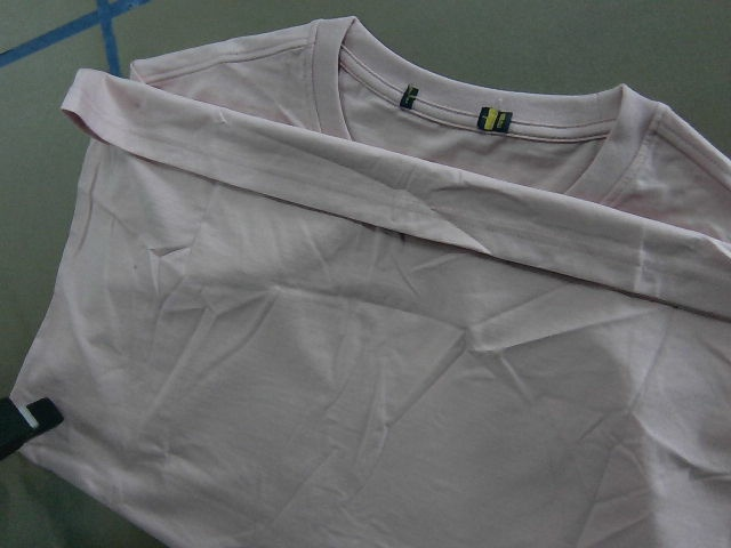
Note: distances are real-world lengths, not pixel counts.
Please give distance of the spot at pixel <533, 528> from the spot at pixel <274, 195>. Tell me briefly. Close to 23.2 cm.
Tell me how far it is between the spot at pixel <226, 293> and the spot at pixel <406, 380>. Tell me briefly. About 11.8 cm, straight-line.
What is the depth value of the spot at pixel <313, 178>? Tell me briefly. About 30.3 cm.
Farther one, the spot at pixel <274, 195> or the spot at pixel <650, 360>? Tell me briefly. I think the spot at pixel <274, 195>.
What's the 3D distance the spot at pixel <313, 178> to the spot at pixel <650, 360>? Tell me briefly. Best guess: 20.3 cm.
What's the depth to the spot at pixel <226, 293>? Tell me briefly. Estimated at 31.8 cm.
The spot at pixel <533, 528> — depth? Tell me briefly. 27.6 cm.
